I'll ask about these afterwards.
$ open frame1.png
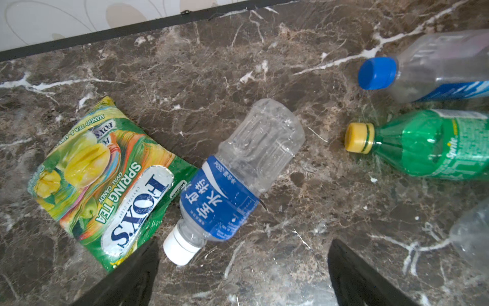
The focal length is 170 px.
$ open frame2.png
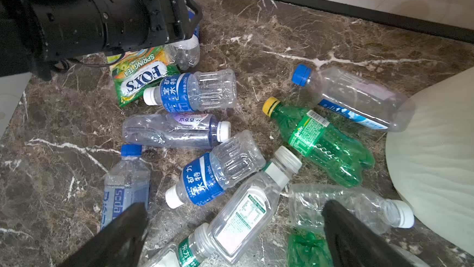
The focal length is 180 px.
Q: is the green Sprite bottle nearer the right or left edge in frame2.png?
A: Right.
